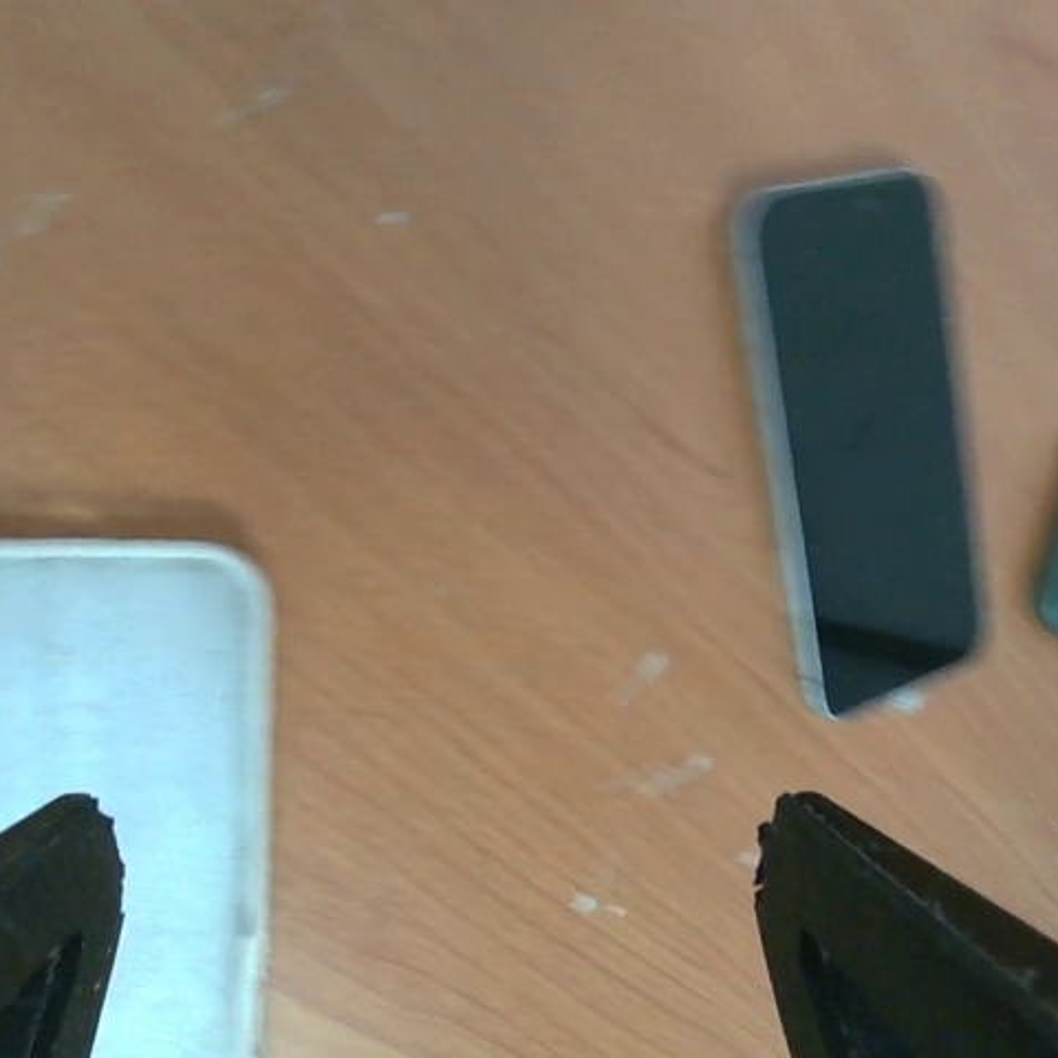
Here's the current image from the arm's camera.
1. Along whichever side is longest, how long is the phone at pixel 843,296? Reply in plain English.
Physically, the phone at pixel 843,296 is about 14.6 cm in length.
2. How far back from the lens is the phone at pixel 843,296? Reply in plain English.
As far as I can tell, the phone at pixel 843,296 is 23.7 cm from the camera.
